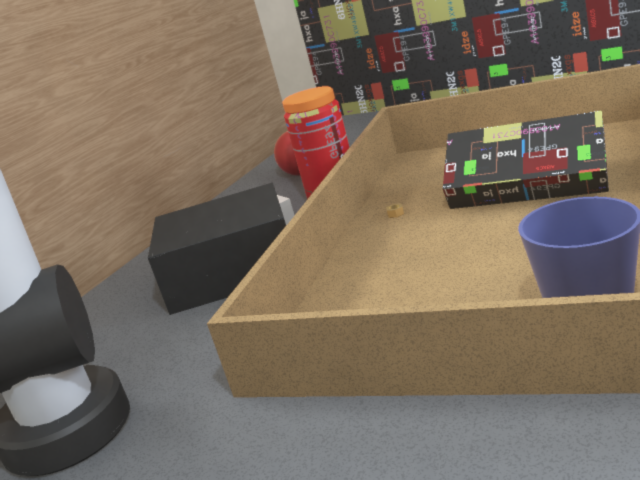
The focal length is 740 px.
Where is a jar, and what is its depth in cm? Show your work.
Location: (315, 134)
Endpoints: (293, 148), (345, 133)
Size in the image = √((345 - 293)² + (148 - 133)²) = 54 px
True size ≈ 7.1 cm
Distance = focal length · true size / size in the image = 740 · 7.1 / 54 = 97.3 cm
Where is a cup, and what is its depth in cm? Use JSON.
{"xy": [587, 260], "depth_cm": 54.2}
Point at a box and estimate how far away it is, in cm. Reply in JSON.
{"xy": [212, 246], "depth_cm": 79.9}
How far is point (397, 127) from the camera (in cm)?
111.0
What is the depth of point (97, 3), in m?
1.082
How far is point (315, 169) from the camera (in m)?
0.974
